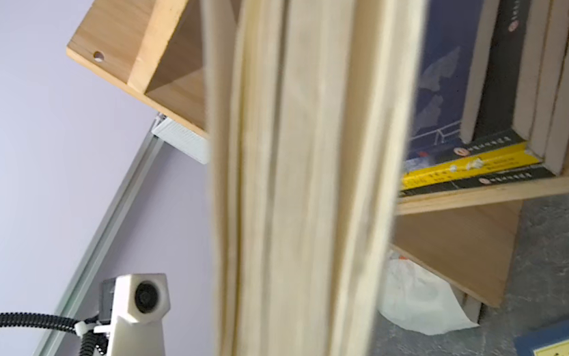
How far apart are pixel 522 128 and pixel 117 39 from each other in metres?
0.29

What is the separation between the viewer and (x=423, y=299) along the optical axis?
518 millimetres

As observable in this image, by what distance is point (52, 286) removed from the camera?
0.69 meters

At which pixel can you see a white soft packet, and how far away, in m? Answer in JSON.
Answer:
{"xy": [419, 298], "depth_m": 0.523}

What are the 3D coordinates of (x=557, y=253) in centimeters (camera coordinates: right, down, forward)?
(27.3, 7.1, 46.9)

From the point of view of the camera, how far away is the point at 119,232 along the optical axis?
733 millimetres

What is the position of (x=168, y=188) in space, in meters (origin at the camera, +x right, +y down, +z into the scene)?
(-0.195, 0.017, 0.770)

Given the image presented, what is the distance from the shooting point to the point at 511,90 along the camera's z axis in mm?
243

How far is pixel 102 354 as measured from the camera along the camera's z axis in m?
0.31

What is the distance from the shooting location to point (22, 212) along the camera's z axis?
0.69m

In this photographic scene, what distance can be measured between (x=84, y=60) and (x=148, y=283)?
0.17m

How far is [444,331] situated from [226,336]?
20.33 inches

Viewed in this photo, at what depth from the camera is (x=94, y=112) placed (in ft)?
2.43

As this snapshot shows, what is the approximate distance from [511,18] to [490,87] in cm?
4.1

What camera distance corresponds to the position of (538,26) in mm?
253
